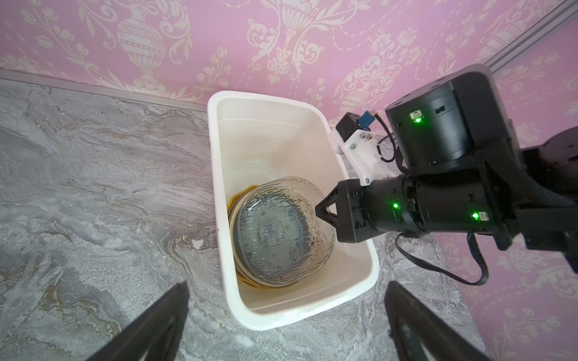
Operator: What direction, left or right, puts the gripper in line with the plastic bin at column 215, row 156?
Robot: The answer is left.
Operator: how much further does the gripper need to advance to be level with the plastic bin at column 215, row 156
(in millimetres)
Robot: I'd say 202 millimetres.
